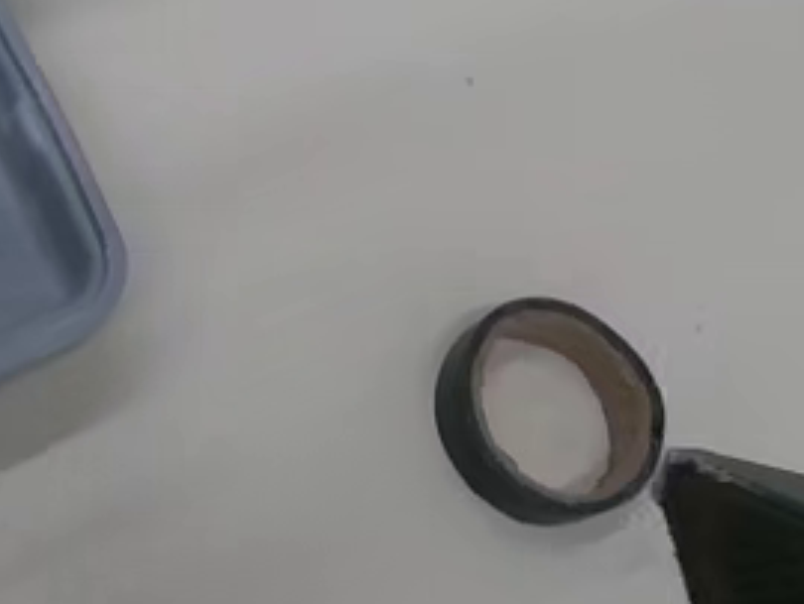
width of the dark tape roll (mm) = 44
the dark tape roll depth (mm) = 233
